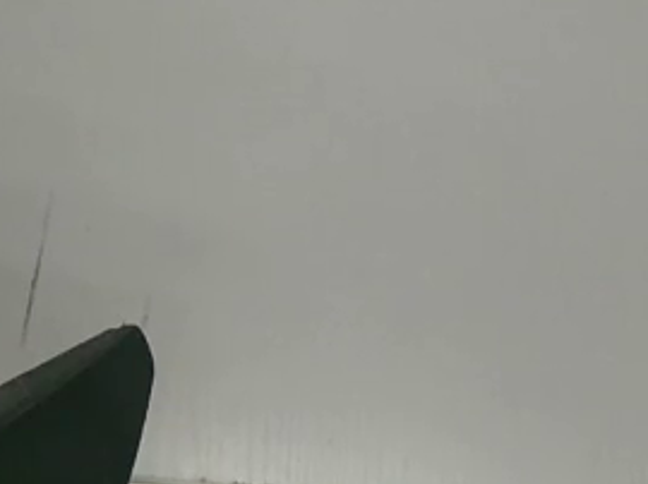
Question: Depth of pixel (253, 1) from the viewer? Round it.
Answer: 0.42 m

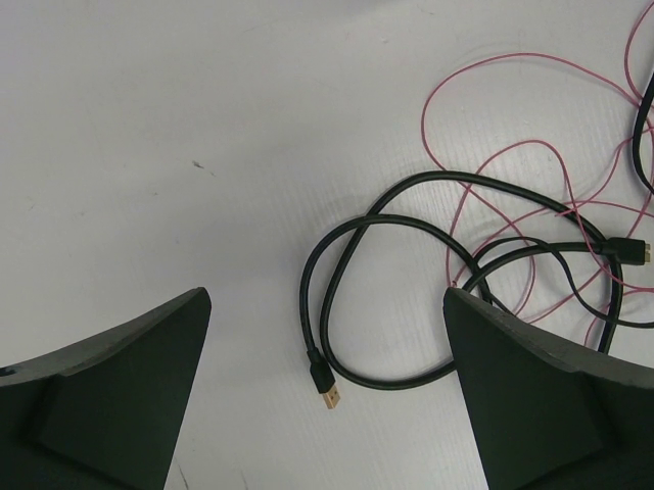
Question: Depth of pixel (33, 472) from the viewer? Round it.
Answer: 0.07 m

